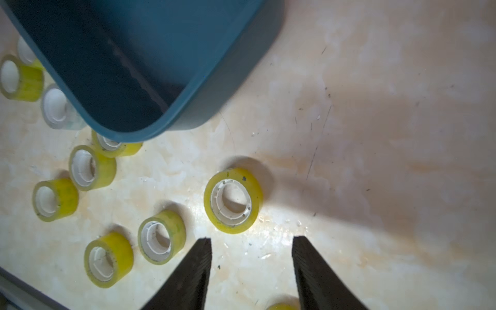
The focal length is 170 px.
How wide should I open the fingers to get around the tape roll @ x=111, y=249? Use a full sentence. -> The tape roll @ x=111, y=249 measures 5 cm across.
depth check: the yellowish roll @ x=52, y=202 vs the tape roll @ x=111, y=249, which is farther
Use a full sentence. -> Measured from the camera, the farther of the yellowish roll @ x=52, y=202 and the tape roll @ x=111, y=249 is the yellowish roll.
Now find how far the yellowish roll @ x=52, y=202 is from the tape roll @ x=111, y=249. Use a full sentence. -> Measured point to point, the tape roll @ x=111, y=249 and the yellowish roll @ x=52, y=202 are 11 cm apart.
